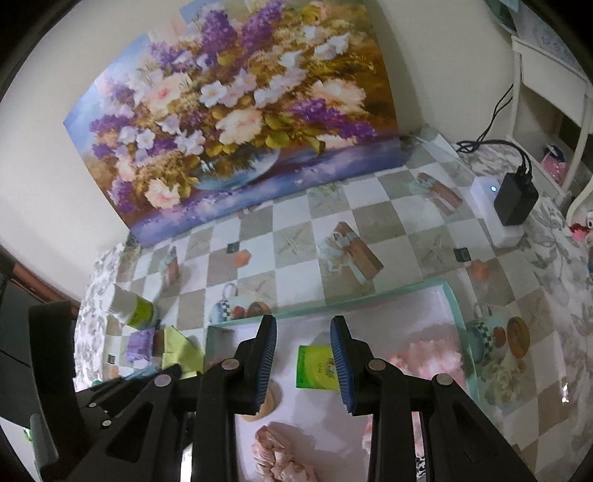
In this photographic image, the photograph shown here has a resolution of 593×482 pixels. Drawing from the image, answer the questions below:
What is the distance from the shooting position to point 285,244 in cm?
33.6

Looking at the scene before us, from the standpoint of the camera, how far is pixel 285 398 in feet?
0.74

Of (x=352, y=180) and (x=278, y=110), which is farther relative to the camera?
(x=352, y=180)

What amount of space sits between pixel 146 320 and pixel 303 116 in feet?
1.39

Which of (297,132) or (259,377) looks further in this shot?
(297,132)

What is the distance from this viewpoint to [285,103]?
0.28 metres

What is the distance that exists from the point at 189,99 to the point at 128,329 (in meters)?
0.45

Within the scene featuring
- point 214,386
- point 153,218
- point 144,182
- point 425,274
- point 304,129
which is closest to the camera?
point 214,386

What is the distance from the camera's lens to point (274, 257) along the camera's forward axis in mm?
330

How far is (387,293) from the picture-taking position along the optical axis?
0.752 feet

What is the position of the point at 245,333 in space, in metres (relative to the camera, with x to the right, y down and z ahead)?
(-0.072, 0.094, 0.282)

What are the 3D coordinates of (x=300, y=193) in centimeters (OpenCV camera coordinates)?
(0.0, -11.8, 38.4)

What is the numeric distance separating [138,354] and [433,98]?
2.407ft

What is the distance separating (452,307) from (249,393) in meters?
0.23

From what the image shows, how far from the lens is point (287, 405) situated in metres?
0.22

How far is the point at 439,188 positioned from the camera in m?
0.30

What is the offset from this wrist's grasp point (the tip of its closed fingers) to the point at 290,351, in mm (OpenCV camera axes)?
(-12, 69, 124)

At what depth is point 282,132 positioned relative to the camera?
0.31 metres

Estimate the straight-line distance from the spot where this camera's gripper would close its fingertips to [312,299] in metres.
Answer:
0.15

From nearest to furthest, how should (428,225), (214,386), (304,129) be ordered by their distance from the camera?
(214,386)
(428,225)
(304,129)

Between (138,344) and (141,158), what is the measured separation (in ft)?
1.11

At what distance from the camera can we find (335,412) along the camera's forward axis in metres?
0.20

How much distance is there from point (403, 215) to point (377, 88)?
7.98 inches

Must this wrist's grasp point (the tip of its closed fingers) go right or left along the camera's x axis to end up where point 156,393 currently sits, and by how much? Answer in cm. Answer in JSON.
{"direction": "left", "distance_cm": 5.1}

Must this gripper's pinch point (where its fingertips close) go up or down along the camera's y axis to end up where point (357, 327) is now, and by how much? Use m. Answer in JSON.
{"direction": "down", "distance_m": 0.037}

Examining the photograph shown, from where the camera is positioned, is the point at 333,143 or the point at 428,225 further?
the point at 333,143

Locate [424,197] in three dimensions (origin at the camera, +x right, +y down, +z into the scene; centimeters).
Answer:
(19.0, -9.8, 30.1)
